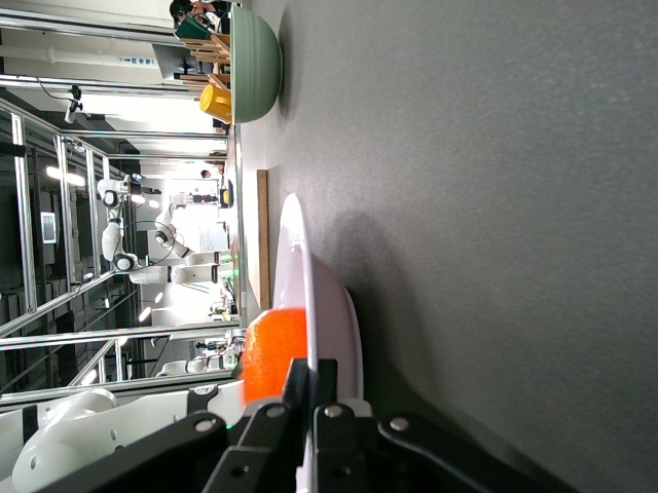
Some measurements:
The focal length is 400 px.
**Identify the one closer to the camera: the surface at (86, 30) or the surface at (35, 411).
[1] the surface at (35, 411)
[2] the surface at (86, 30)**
[1]

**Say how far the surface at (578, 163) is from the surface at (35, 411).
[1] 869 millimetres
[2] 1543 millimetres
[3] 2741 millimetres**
[1]

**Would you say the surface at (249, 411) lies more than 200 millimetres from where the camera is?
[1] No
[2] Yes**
[1]

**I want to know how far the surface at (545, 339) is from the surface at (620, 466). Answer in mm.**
28 millimetres

